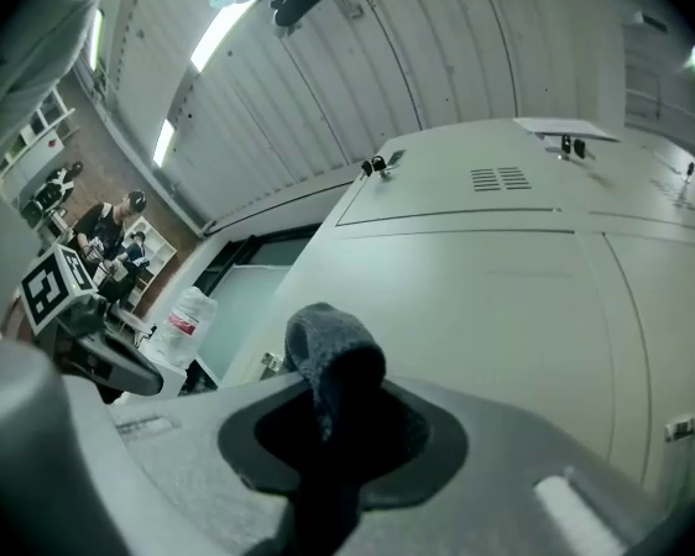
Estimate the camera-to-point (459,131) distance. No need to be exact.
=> About 328 mm.
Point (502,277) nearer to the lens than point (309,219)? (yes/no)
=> Yes.
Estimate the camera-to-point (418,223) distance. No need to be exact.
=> About 184 mm.
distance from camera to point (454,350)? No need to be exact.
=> About 98 mm.
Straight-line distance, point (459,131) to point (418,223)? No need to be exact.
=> About 370 mm.
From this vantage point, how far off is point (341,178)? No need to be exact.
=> About 1632 mm.
